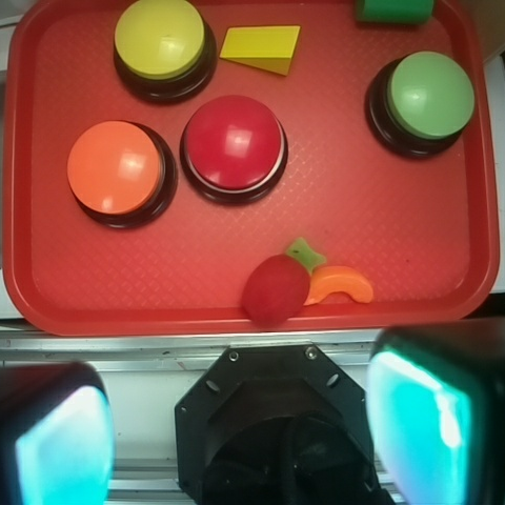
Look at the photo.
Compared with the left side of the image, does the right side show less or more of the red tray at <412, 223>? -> more
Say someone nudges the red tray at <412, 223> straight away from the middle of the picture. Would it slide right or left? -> right
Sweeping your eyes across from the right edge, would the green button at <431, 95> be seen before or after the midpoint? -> before
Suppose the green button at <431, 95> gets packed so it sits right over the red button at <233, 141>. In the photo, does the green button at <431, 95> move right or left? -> left
